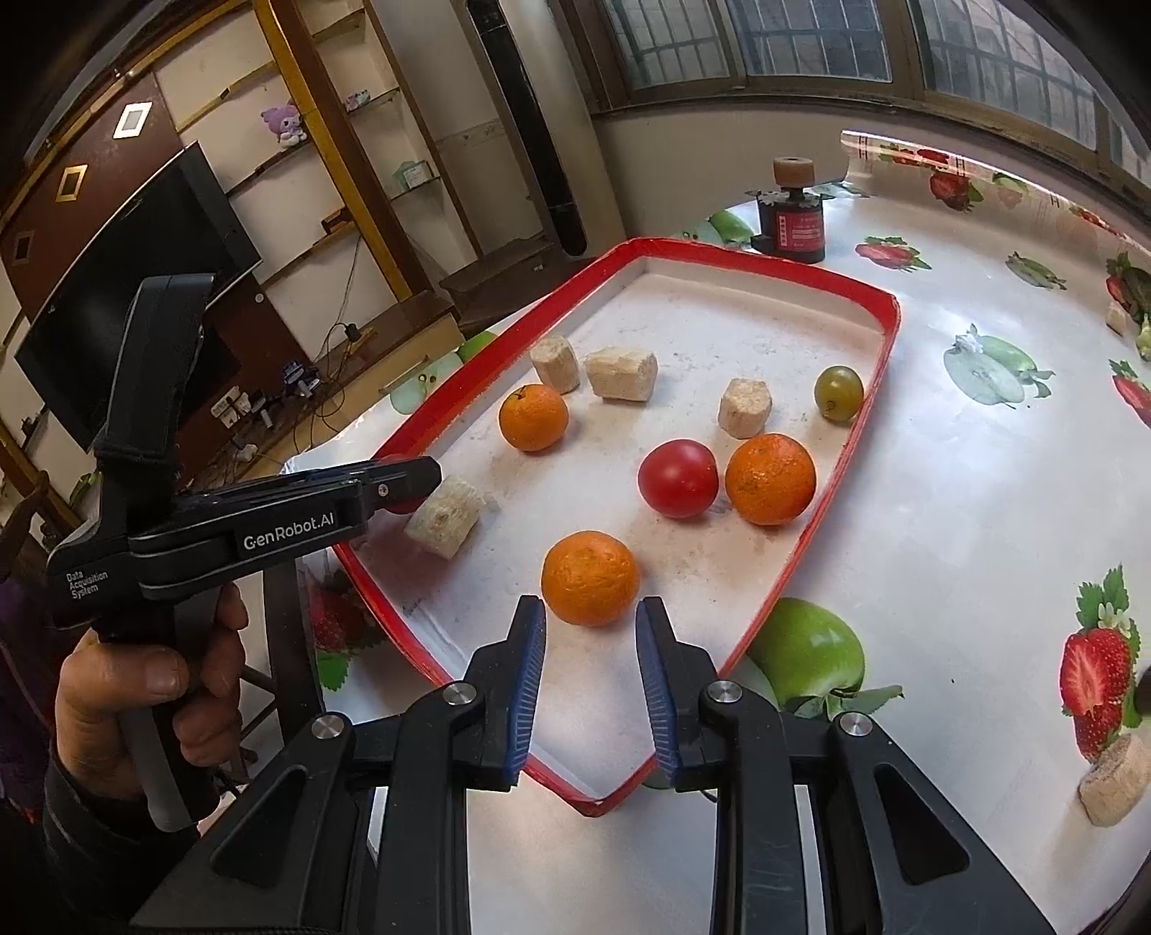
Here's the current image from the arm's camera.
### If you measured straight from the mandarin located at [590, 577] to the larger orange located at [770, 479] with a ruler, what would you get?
7.4 cm.

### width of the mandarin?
3.5 cm.

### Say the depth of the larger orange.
15.2 cm.

